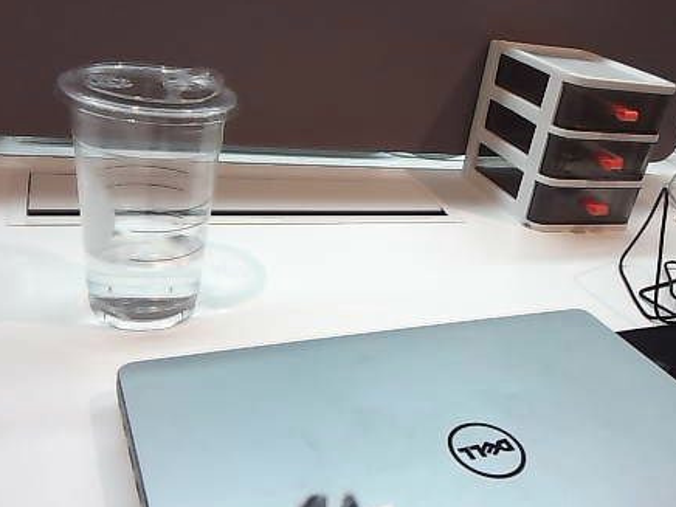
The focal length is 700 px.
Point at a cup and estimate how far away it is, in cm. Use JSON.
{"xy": [148, 123], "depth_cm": 37.1}
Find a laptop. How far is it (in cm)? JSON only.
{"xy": [554, 476], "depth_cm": 34.7}
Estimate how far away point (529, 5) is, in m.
0.774
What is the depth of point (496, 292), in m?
0.571
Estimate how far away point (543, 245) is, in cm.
68.2
